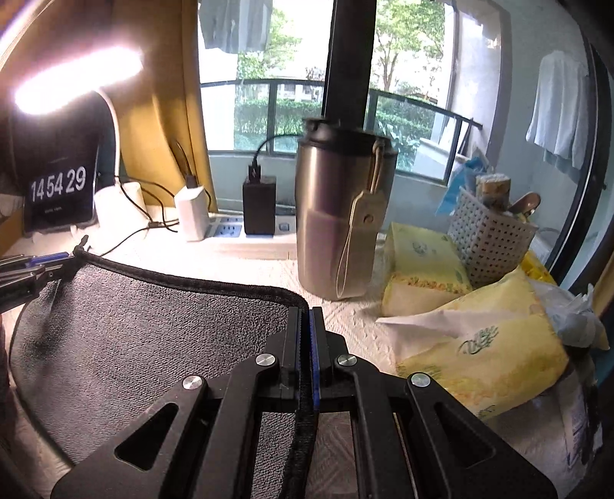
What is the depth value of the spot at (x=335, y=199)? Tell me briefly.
Estimated at 17.8cm.

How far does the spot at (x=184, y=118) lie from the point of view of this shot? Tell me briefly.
25.7cm or so.

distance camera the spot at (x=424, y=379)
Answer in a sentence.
It's about 6.3cm away.

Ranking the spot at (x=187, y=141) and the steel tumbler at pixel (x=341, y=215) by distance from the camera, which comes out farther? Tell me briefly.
The spot at (x=187, y=141), by depth.

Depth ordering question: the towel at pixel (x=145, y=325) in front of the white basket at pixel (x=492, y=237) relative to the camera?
Yep

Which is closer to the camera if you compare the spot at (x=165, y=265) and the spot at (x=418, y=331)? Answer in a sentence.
The spot at (x=418, y=331) is closer.

